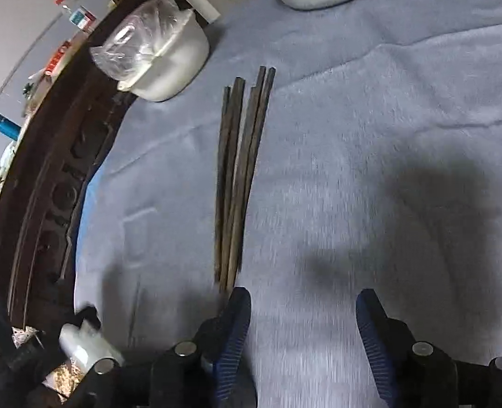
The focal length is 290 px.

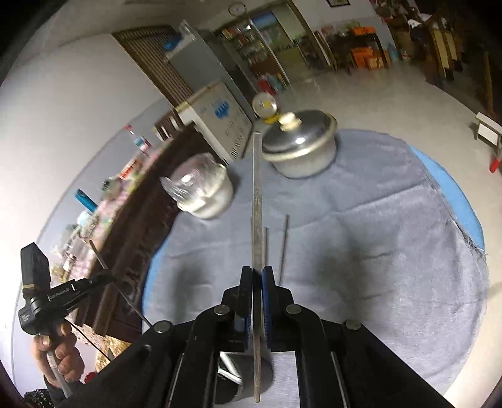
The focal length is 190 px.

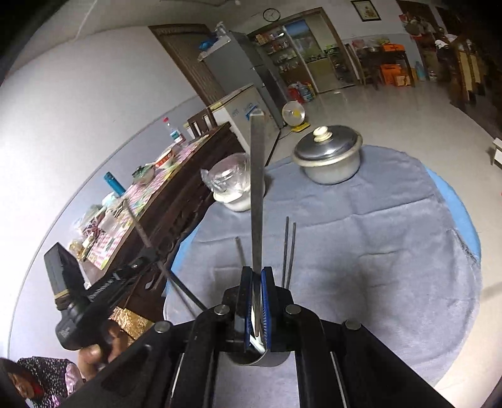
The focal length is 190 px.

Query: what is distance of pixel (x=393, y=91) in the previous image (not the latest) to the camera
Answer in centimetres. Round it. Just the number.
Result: 157
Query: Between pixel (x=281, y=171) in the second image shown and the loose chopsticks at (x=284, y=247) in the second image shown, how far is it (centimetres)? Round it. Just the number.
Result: 22
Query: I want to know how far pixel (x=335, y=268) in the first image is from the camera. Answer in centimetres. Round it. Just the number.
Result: 18
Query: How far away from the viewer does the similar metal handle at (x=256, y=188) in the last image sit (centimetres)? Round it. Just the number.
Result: 9
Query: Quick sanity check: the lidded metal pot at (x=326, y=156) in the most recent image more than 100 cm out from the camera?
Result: no
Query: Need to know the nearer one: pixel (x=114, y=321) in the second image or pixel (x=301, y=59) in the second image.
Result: pixel (x=114, y=321) in the second image
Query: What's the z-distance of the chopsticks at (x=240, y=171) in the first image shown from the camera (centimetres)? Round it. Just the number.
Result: 27
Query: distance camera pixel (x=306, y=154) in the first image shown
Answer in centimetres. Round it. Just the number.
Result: 23
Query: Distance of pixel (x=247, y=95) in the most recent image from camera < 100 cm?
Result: no
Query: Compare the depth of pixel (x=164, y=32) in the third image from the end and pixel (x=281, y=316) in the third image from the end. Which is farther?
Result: pixel (x=164, y=32) in the third image from the end
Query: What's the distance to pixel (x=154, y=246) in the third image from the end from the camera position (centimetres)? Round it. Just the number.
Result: 31
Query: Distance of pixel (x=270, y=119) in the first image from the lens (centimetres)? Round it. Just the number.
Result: 27
